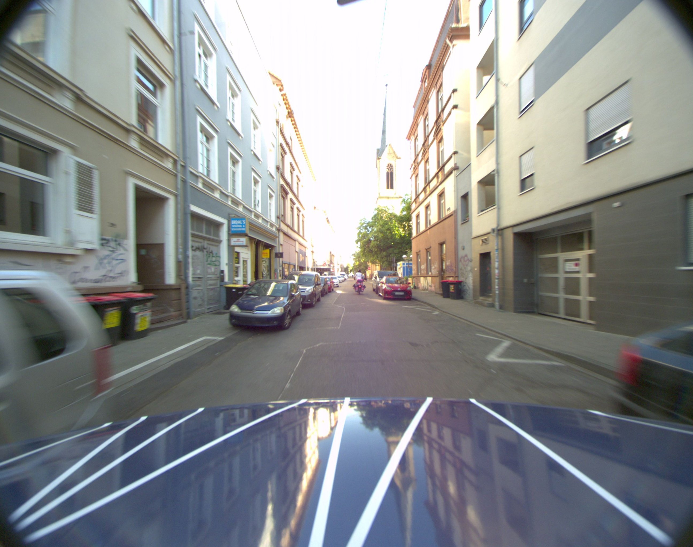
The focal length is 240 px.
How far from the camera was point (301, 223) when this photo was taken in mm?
27636

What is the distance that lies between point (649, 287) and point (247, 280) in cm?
1450

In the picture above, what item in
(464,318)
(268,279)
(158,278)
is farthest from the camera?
(268,279)

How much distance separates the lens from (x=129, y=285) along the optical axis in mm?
6135

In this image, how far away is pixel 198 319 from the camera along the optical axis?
29.0 feet

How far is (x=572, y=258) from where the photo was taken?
773 centimetres

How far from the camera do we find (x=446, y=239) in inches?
620

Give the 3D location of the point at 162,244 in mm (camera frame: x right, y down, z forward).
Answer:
(-5629, -974, 7391)

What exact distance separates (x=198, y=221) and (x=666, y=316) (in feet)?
42.9

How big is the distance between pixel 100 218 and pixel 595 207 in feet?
38.9

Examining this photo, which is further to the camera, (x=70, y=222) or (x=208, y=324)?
(x=208, y=324)

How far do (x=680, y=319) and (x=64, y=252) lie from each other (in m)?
11.9

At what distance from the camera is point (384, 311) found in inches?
423

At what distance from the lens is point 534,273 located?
9251 mm

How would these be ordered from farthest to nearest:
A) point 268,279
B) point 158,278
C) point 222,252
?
point 268,279, point 222,252, point 158,278

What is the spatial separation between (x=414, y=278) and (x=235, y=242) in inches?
695

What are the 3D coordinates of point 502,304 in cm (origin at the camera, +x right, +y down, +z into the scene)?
(638, 114, 1004)

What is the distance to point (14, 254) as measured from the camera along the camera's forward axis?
399cm

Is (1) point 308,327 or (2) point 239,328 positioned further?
(1) point 308,327

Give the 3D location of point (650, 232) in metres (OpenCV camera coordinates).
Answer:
(6.27, -0.91, 5.04)

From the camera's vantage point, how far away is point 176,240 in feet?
24.9

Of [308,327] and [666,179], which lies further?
[308,327]

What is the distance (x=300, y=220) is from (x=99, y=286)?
22.3 meters
